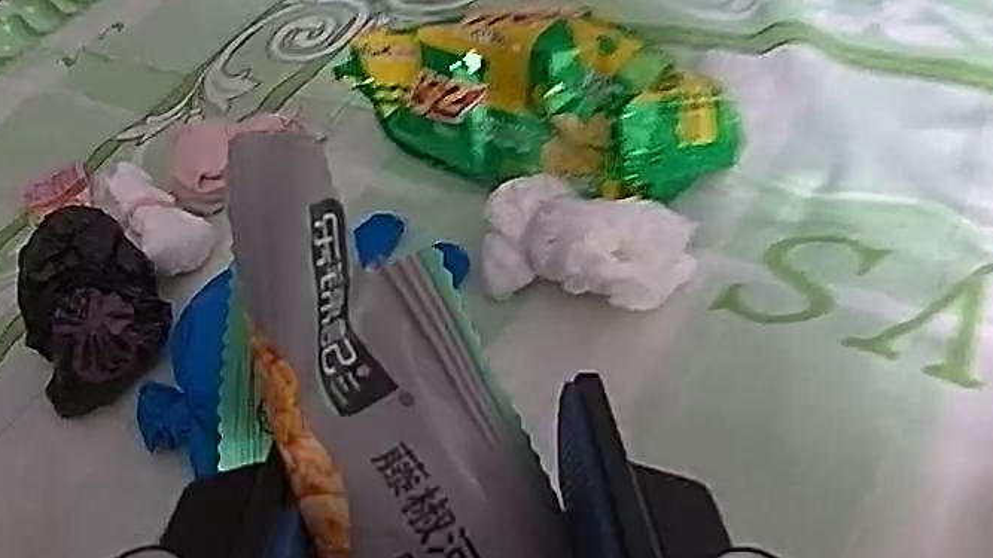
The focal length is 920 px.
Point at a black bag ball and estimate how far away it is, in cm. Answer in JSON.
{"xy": [88, 305], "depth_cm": 36.1}
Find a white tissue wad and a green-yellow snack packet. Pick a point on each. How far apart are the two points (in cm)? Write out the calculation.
White tissue wad: pixel (594, 246), depth ≈ 31.8 cm
Green-yellow snack packet: pixel (550, 97), depth ≈ 37.6 cm
Offset across the image ≈ 5.7 cm
Depth offset = 37.6 - 31.8 = 5.8 cm
Distance = √(offset across the image² + depth offset²) = √(5.7² + 5.8²) = 8.1 cm
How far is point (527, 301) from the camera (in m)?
0.35
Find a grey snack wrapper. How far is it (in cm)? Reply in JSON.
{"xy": [386, 439], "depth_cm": 10.3}
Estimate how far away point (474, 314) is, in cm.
35.5
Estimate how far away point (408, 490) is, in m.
0.10
